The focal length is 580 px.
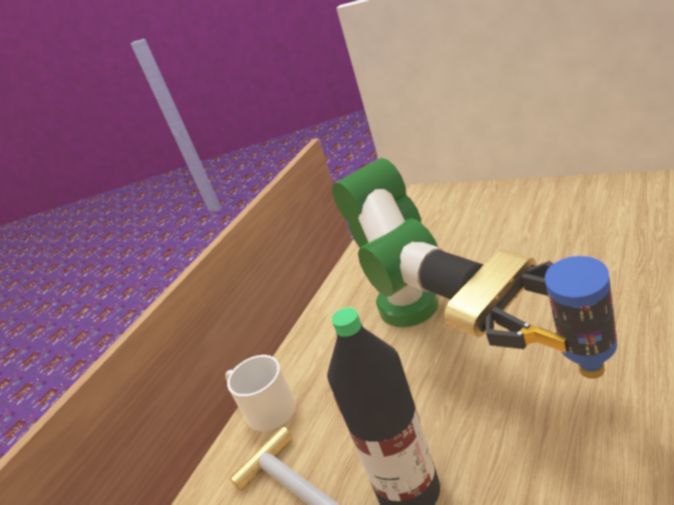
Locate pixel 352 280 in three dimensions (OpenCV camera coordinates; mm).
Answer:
(33, 60, 1244)

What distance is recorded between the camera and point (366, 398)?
63.8 cm

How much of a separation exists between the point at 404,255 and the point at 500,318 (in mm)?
181

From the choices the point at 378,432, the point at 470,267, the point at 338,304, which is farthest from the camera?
the point at 338,304

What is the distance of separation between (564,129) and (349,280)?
0.574 meters

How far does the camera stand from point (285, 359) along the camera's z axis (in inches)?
42.95

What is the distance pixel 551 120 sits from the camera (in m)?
1.283

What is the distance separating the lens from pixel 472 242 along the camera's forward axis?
4.033 ft

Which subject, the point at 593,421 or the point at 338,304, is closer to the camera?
the point at 593,421

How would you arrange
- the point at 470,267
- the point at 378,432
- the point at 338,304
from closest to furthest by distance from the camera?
the point at 378,432, the point at 470,267, the point at 338,304

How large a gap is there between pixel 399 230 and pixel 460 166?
2.025 ft

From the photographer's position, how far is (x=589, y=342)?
2.171 ft

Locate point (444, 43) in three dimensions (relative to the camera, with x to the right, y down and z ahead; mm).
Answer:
(236, -458, 1278)

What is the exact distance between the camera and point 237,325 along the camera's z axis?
1.298 meters

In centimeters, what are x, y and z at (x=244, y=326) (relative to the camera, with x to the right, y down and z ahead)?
(-21.2, 16.9, 132.0)

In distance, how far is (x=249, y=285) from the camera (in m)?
1.334

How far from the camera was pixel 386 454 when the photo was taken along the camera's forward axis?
687 millimetres

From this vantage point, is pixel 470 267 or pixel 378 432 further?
pixel 470 267

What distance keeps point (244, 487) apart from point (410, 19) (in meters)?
1.004

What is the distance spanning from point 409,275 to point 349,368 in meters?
0.253

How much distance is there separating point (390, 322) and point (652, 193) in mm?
604

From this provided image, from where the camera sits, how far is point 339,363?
25.33 inches
